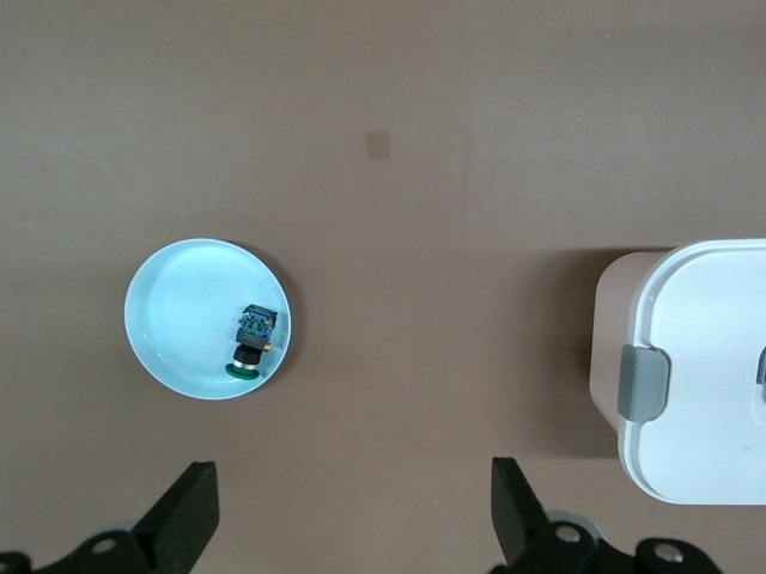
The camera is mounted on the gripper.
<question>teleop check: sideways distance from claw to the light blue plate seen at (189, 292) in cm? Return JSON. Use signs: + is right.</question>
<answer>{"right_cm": -21.4}</answer>
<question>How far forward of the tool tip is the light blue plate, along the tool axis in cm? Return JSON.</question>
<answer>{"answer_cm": 36.3}</answer>
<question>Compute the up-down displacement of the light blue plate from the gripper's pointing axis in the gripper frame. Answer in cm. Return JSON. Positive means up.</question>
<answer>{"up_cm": 3.0}</answer>
